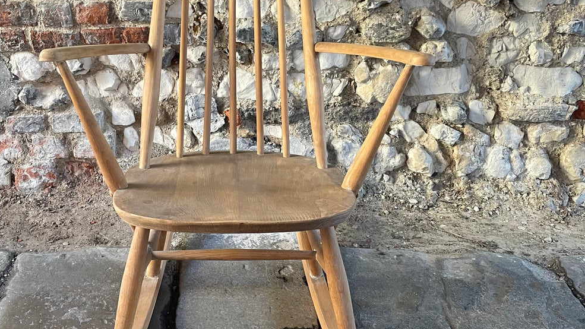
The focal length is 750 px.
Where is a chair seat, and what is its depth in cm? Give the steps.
Location: (234, 195)
Opposite edges: (114, 195), (354, 195)
Size in the image = 354 - 114 = 240 px
Actual size ~ 41.3 cm
Distance = focal length * actual size / size in the image = 750 * 41.3 / 240 = 129.1 cm
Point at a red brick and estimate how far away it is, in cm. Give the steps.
Location: (117, 35)
Opposite edges: (82, 35), (149, 34)
Size in the image = sqrt((149 - 82)**2 + (35 - 34)**2) = 67 px
Actual size ~ 16.0 cm
Distance = focal length * actual size / size in the image = 750 * 16.0 / 67 = 179.1 cm
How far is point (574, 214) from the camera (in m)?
1.869
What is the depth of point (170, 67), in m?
1.839
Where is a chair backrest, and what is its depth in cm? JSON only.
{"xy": [152, 73], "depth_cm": 143.2}
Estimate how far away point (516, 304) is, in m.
1.523
